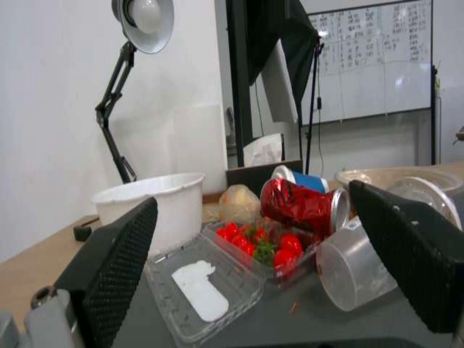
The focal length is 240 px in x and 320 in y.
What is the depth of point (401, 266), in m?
0.086
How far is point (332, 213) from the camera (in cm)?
31.8
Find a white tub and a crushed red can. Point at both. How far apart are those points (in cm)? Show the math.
White tub: at (178, 194), depth ≈ 42.7 cm
Crushed red can: at (307, 209), depth ≈ 34.2 cm
Gap in the image plane ≈ 20.7 cm
Depth gap = 42.7 − 34.2 = 8.5 cm
Distance = √(gap in the image plane² + depth gap²) = √(20.7² + 8.5²) = 22.4 cm
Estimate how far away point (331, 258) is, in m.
0.250
